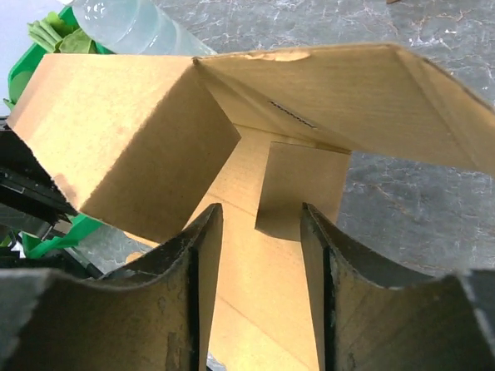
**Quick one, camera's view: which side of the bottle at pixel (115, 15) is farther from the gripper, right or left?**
left

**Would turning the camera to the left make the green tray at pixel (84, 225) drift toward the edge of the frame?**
no

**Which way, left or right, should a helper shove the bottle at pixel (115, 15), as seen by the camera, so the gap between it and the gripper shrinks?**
right

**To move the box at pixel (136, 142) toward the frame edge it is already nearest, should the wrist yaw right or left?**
right

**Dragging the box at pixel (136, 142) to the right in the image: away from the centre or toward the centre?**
toward the centre

